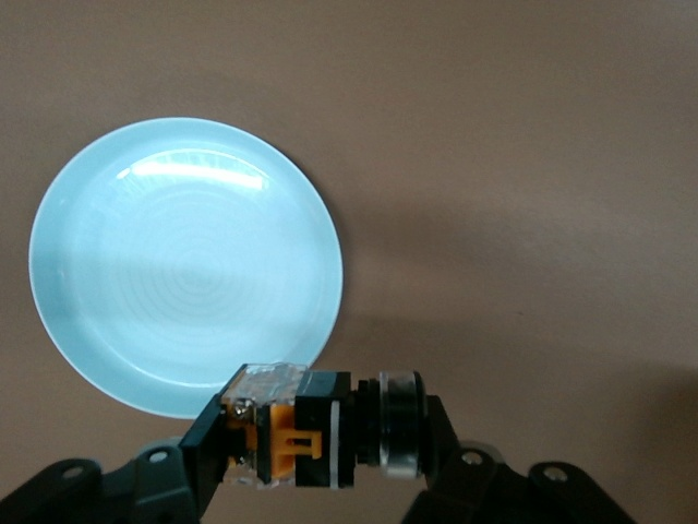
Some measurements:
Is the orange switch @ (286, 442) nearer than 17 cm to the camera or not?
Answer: yep
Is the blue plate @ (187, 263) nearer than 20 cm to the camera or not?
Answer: nope
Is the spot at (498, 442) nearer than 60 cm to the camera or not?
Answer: yep
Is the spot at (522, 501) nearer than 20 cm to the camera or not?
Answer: yep
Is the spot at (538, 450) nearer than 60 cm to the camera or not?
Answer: yep
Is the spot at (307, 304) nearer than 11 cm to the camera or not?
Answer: nope
